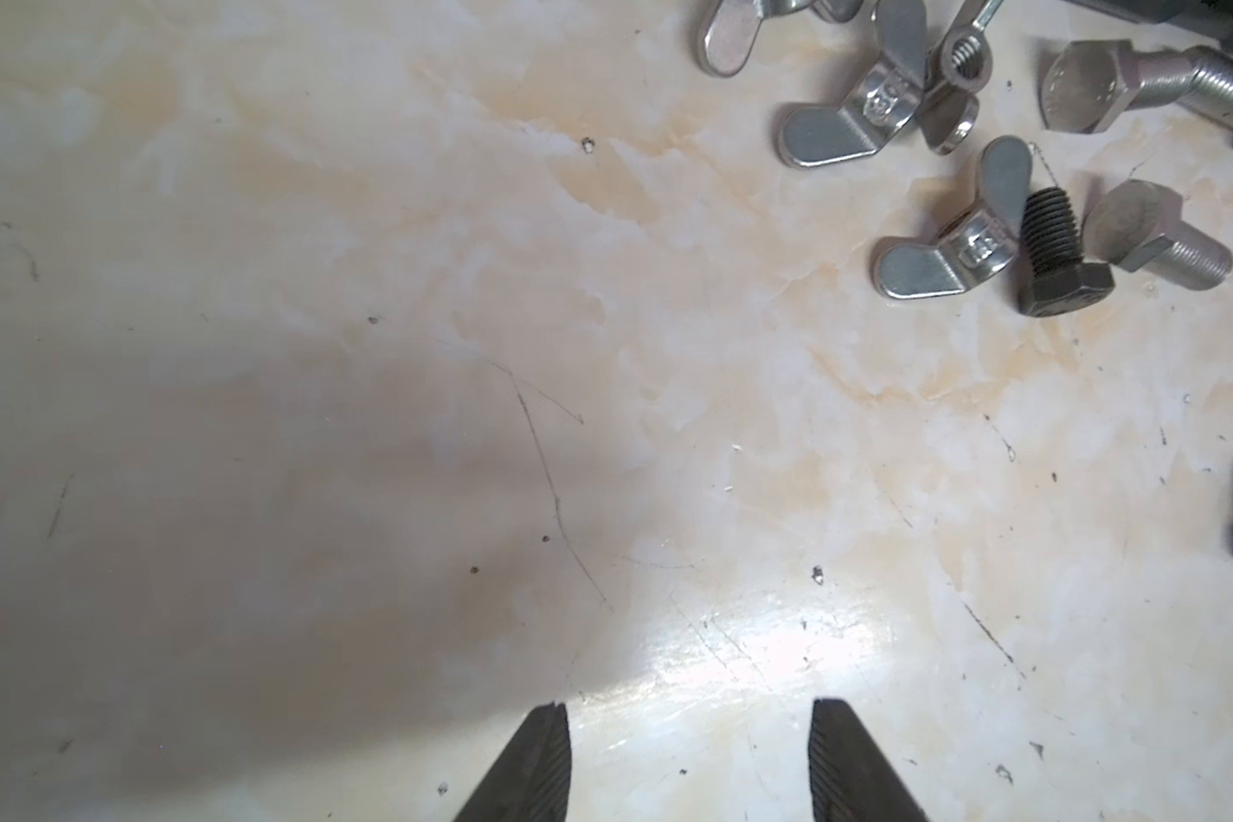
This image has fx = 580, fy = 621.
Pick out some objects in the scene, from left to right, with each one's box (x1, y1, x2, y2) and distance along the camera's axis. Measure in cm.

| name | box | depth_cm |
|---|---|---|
| black bolt | [1018, 188, 1114, 318] | 17.1 |
| silver bolt | [1083, 180, 1233, 291] | 17.8 |

